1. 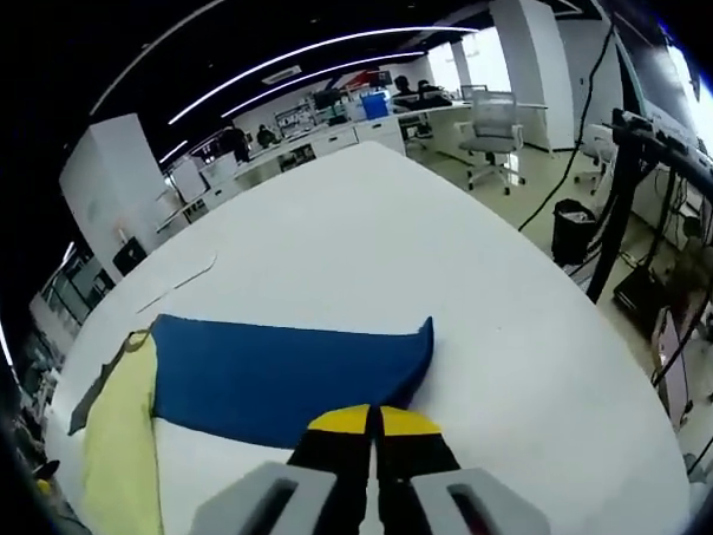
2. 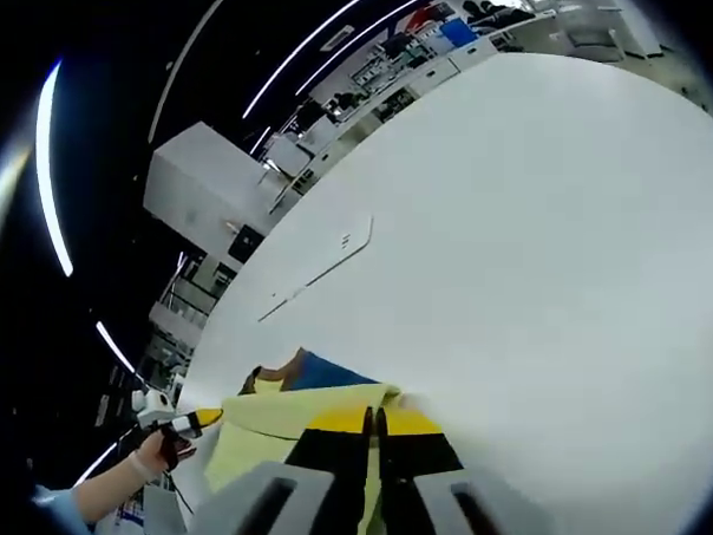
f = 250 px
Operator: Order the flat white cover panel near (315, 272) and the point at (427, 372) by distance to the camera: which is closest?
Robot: The closer one is the point at (427, 372).
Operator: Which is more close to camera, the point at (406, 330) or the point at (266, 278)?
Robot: The point at (406, 330), it seems.
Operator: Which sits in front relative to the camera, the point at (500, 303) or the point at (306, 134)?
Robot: Looks like the point at (500, 303).
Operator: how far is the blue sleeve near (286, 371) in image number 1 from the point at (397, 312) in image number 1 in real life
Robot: 4.3 in
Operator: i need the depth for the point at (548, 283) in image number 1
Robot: It's roughly 6.9 in from the lens.
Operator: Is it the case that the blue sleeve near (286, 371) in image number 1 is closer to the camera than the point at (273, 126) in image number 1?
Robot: Yes
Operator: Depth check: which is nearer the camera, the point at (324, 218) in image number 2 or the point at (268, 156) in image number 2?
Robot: I'd say the point at (324, 218) in image number 2.
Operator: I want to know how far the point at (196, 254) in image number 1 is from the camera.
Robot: The depth is 22.4 in.
